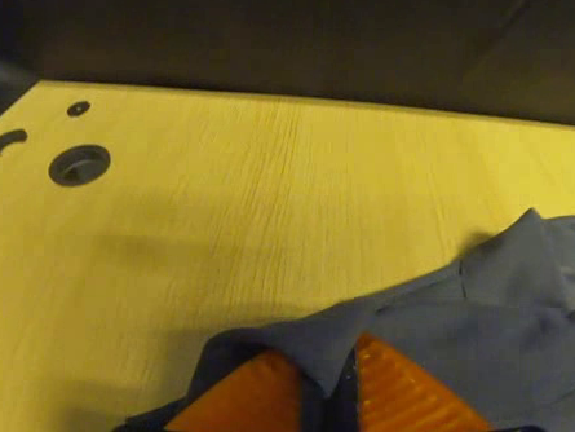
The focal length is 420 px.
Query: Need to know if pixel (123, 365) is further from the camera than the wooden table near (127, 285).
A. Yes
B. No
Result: B
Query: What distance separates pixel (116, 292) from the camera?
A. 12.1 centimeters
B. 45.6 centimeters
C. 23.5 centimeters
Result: C
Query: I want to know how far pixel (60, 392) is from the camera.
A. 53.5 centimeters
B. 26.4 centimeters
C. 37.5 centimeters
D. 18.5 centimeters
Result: D
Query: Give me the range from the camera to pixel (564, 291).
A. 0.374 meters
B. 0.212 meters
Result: B
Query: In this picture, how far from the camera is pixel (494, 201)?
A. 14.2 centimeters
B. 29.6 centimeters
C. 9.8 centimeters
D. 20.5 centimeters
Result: B
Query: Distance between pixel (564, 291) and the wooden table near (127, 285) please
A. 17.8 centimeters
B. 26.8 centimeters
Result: B
